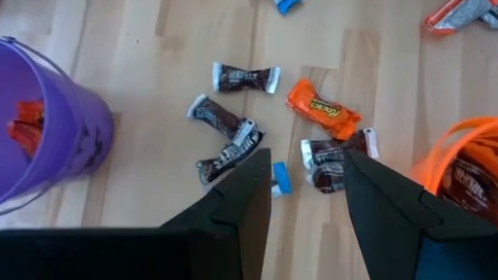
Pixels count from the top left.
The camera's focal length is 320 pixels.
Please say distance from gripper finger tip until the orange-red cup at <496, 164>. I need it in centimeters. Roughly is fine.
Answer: Around 29 cm to the orange-red cup at <496, 164>.
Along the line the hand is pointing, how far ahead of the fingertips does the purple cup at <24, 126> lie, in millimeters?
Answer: The purple cup at <24, 126> is 213 mm ahead.
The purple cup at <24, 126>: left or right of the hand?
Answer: Left.
